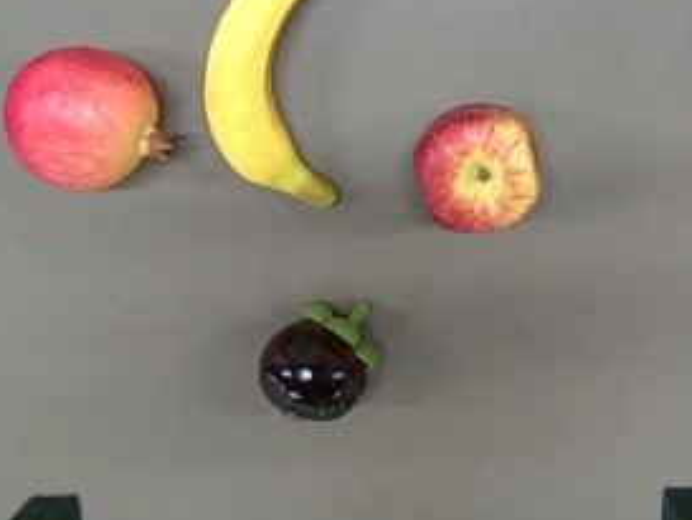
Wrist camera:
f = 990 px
(1) Point to the apple.
Solution: (480, 166)
(2) distance camera the banana
Solution: 20.6 inches
(3) depth of point (318, 300)
Solution: 23.6 inches
(4) How far does point (34, 318) lie from the point of view of this shot?
Solution: 24.3 inches
